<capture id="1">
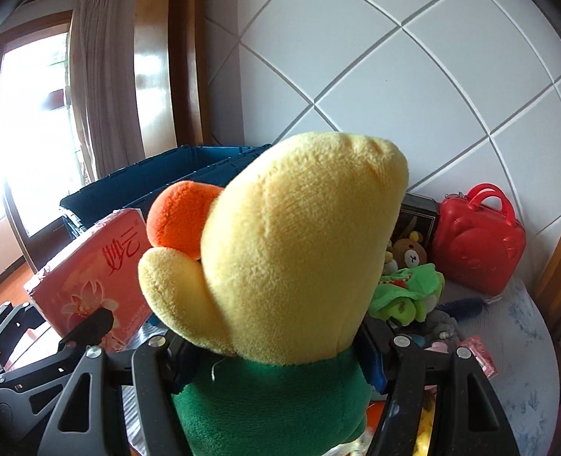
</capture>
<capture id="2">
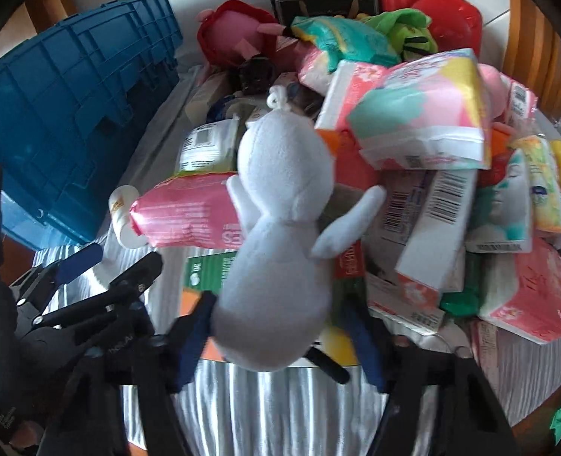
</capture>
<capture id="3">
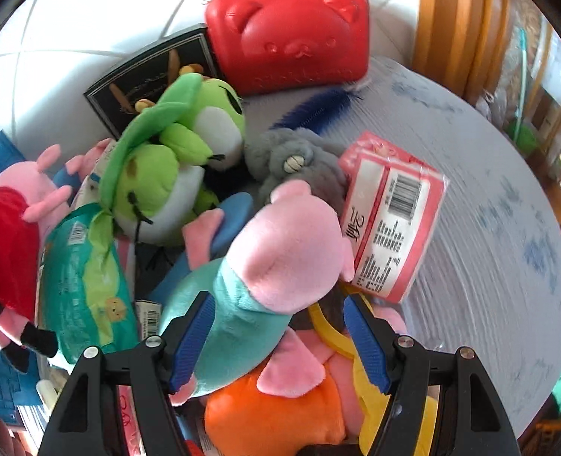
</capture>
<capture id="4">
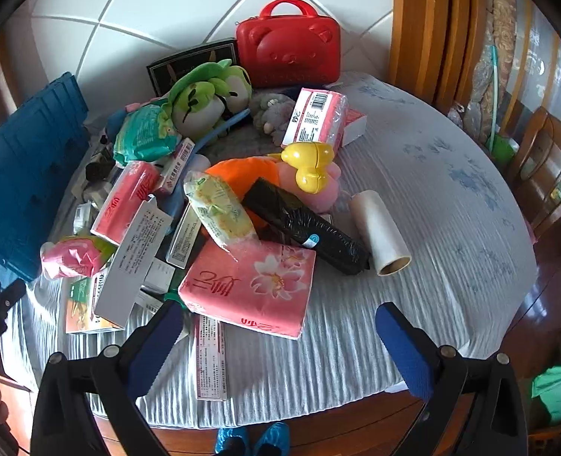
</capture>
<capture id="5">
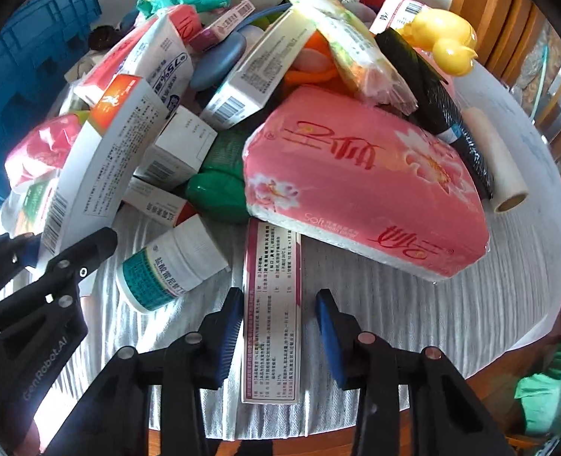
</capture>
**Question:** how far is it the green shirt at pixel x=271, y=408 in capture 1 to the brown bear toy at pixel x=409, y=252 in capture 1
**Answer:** 575 millimetres

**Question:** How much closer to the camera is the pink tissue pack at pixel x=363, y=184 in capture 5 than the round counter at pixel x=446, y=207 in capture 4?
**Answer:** 232 millimetres

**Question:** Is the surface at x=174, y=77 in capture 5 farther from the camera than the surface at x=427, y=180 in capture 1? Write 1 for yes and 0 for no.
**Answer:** 0

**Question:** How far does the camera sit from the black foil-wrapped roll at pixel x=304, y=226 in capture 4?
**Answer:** 232 millimetres

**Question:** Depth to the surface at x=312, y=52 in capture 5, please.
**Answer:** 99 millimetres

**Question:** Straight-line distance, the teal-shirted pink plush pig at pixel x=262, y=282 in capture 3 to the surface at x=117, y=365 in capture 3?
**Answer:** 88 millimetres

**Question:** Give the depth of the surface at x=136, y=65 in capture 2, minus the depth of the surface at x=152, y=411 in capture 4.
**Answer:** 95 millimetres

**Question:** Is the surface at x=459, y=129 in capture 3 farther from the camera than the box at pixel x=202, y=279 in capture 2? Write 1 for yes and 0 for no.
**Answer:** 1

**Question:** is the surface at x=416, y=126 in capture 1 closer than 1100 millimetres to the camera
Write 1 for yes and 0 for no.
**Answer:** 1

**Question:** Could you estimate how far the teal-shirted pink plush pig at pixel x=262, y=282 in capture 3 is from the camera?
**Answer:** 127 millimetres

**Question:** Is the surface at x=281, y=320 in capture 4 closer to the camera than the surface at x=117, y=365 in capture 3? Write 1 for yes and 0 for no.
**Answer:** 0

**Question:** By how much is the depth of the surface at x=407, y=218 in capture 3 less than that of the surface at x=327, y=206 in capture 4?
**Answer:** 118 millimetres

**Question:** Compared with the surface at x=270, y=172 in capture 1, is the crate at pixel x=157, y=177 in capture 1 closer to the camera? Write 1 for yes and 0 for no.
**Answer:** 0

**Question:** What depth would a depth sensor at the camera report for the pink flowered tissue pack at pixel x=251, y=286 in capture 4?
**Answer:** 200 millimetres

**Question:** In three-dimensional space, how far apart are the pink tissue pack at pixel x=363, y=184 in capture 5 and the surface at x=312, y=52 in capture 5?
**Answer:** 84 millimetres

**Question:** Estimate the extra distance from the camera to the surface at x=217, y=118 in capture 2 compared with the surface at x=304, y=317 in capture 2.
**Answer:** 146 millimetres

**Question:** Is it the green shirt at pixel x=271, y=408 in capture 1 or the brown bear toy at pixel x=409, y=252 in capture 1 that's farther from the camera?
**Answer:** The brown bear toy

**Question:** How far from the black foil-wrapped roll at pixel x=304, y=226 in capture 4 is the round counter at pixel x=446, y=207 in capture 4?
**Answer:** 269 millimetres

